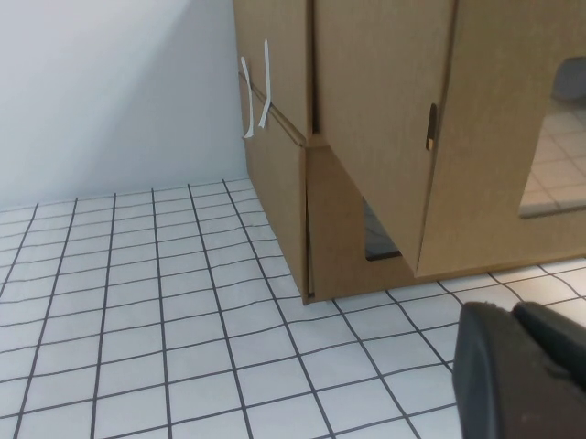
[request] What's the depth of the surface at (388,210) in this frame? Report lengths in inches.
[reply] Approximately 10.5in
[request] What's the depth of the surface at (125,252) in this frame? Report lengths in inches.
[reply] Approximately 21.3in
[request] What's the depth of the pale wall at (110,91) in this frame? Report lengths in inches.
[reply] Approximately 24.3in
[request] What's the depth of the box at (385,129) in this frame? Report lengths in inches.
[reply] Approximately 10.1in
